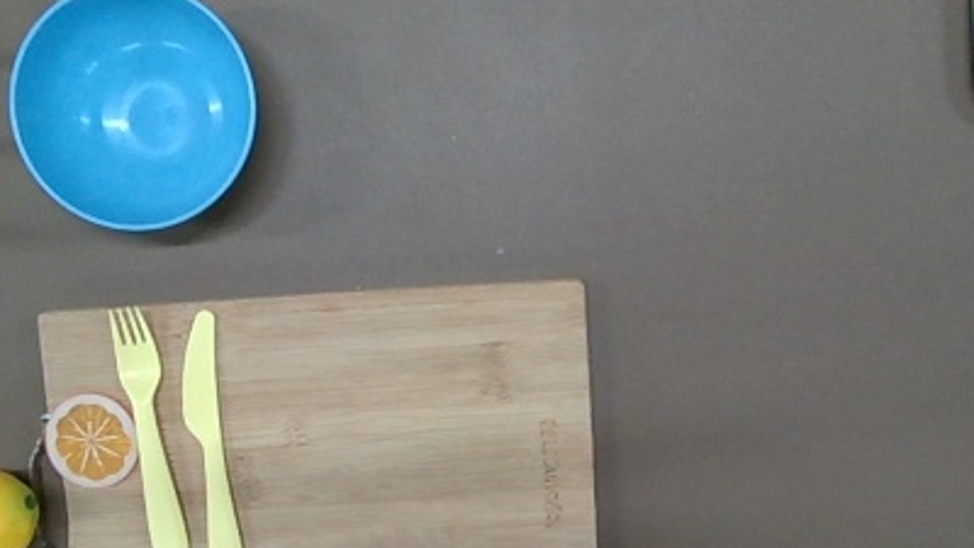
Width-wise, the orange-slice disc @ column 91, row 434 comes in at 0.06 meters.
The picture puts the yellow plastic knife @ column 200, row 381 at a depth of 0.57 meters.
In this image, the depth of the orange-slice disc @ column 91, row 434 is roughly 0.57 meters.
